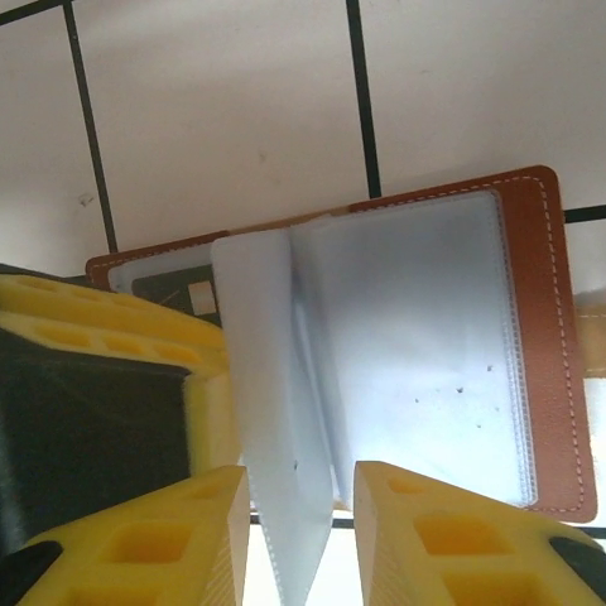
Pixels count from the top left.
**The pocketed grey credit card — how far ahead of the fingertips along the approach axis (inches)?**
Around 3.5 inches.

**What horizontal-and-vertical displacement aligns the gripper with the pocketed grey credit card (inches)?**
1.5 inches left / 0.0 inches up.

